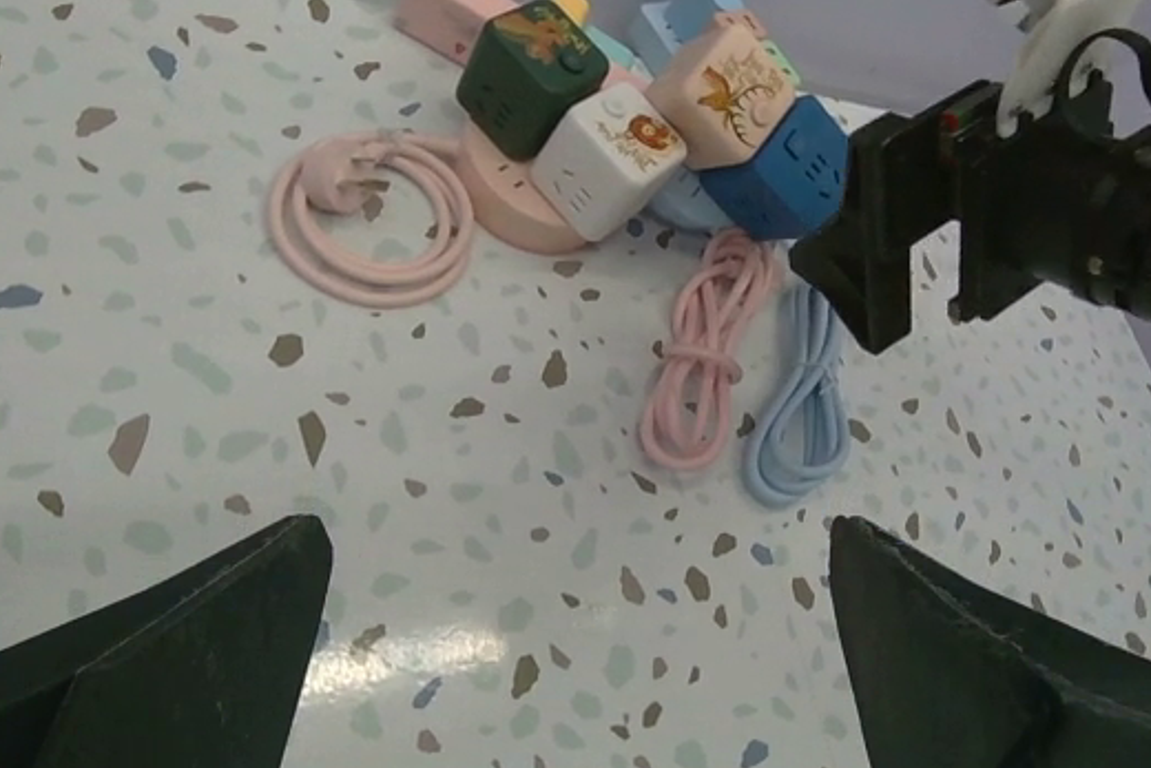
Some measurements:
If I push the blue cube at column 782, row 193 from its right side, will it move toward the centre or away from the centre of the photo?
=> Toward the centre
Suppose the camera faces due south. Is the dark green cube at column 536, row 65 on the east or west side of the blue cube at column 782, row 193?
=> East
